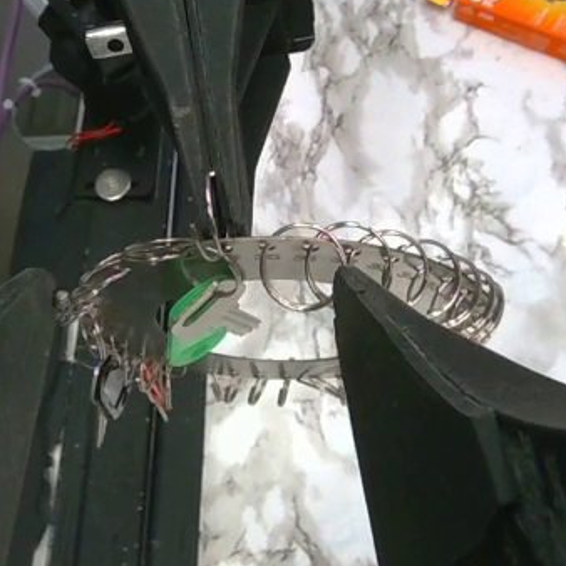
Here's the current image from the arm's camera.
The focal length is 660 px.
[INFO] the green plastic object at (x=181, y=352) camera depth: 0.200 meters
